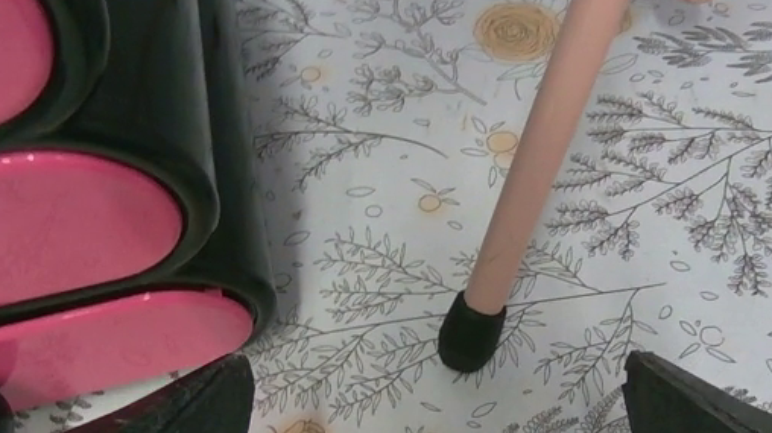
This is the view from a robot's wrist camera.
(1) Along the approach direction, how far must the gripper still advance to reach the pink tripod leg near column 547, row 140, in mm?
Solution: 59 mm.
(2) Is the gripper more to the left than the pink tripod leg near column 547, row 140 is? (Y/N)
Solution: Y.
